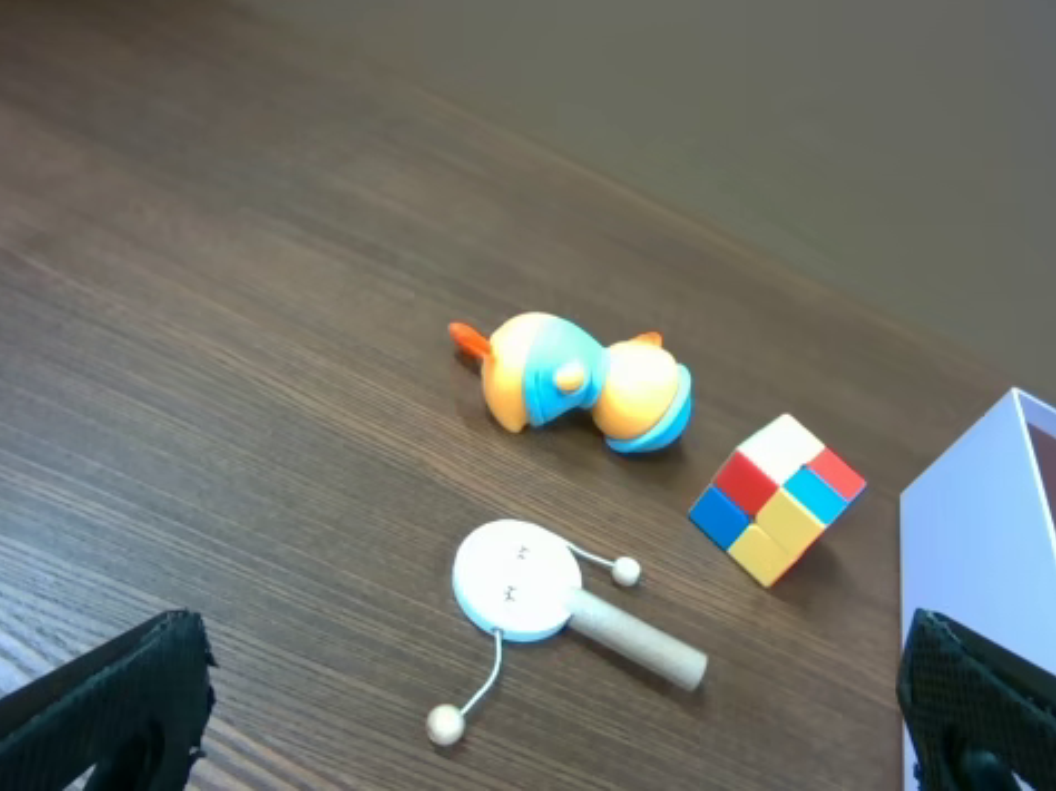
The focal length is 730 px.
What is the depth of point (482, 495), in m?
0.315
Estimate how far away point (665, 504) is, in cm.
35.2
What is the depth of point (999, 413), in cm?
36.7
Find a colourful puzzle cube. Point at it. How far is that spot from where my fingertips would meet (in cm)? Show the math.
Where the fingertips would meet: pixel (551, 647), depth ≈ 9.5 cm
Colourful puzzle cube: pixel (787, 486), depth ≈ 31.2 cm
Forward = object depth - fingertip depth = 31.2 - 9.5 = 21.7 cm
Right of the fingertips ≈ 10.0 cm
Down from the fingertips ≈ 0.7 cm
Total distance = √(forward² + right² + down²) = √(21.7² + 10.0² + 0.7²) = 23.9 cm
